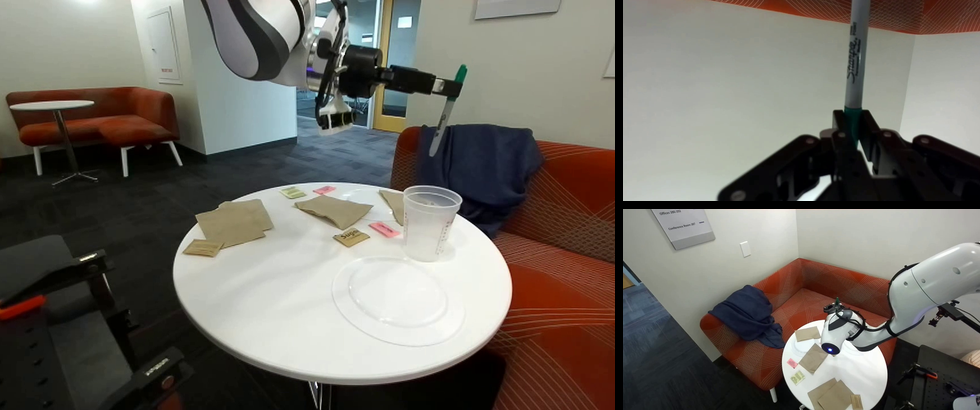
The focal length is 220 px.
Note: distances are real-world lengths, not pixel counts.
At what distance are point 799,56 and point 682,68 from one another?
1.579ft

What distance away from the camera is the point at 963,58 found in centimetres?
101.6

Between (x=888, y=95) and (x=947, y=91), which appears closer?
(x=947, y=91)

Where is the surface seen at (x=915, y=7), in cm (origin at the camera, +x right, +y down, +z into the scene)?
(53.2, -43.5, 102.6)

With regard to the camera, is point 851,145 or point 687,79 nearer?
point 851,145

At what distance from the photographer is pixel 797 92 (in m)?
1.078

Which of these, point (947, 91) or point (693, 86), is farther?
point (947, 91)

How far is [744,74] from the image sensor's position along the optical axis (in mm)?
972

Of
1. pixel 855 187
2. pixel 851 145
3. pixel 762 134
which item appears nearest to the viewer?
pixel 855 187

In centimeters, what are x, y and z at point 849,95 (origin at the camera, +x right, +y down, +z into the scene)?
(3.3, -0.4, 15.2)

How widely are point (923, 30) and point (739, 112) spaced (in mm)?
960

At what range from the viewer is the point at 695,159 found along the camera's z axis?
99.9cm

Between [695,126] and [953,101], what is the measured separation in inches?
47.44

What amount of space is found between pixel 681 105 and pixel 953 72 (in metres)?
1.240

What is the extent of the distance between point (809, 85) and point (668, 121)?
614mm

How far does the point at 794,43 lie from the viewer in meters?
1.013

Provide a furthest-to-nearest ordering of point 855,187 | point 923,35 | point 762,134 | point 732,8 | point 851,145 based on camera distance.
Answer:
point 923,35
point 762,134
point 732,8
point 851,145
point 855,187

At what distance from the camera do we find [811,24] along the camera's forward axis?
3.349 feet

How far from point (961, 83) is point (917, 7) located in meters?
0.415

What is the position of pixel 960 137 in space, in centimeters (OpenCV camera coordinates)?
(77.6, 18.1, 106.7)

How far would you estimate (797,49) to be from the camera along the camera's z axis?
3.367 ft

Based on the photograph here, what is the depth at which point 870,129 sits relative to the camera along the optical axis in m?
0.136

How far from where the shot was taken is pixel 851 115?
0.154 meters
